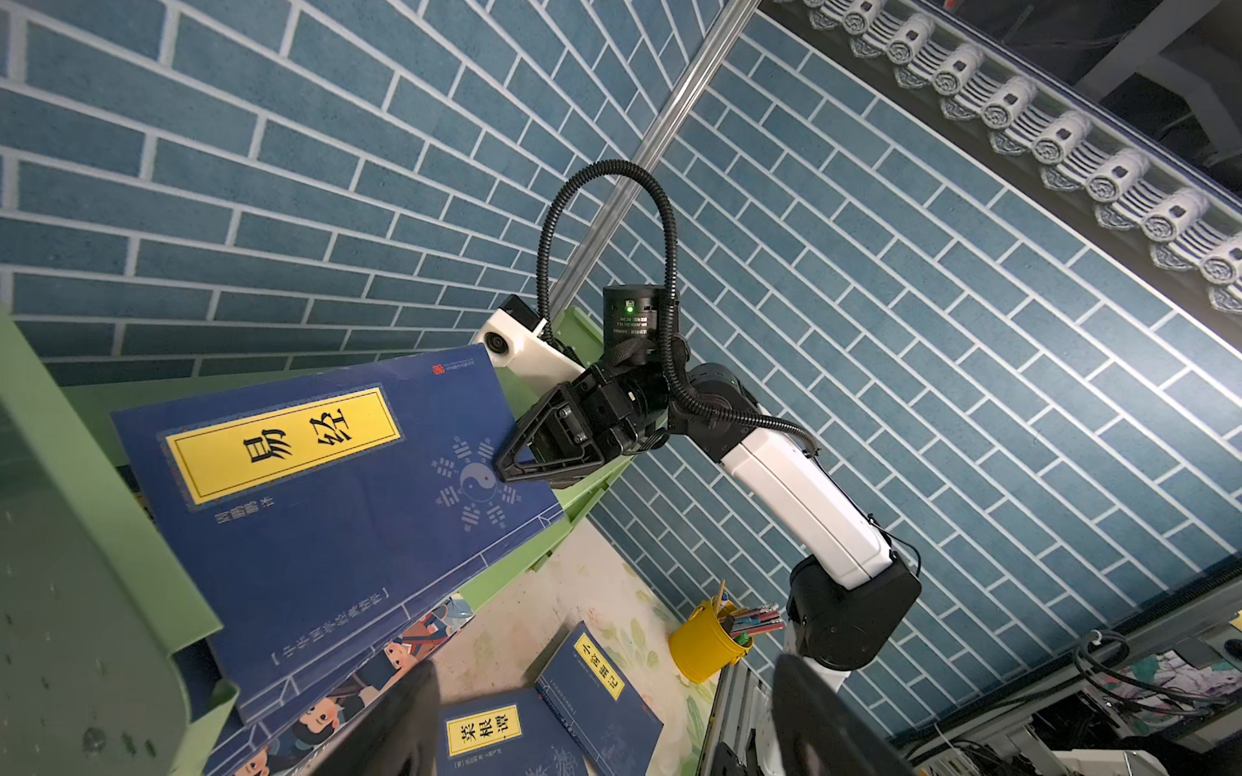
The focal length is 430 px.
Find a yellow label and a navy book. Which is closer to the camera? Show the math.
Yellow label: at (230, 456), depth ≈ 19.4 cm
Navy book: at (601, 709), depth ≈ 59.4 cm
Compare the depths: 19.4 < 59.4
Closer: yellow label
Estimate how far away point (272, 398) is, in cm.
21.2
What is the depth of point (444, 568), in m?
0.232
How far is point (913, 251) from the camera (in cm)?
66.1
